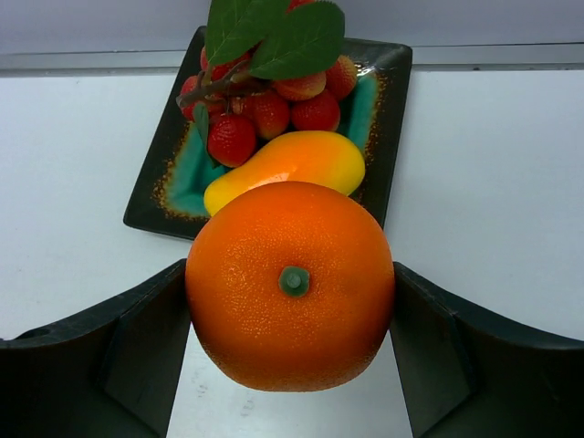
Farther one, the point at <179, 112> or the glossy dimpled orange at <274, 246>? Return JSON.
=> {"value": "point at <179, 112>"}
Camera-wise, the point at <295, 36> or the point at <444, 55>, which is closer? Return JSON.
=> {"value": "point at <295, 36>"}
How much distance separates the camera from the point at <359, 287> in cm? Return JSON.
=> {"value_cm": 10.6}
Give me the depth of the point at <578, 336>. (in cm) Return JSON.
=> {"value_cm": 23.5}
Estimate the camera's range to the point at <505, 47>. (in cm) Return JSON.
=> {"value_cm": 33.8}
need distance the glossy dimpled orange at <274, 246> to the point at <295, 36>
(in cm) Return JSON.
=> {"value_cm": 17.0}
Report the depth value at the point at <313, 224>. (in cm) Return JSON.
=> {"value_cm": 10.8}
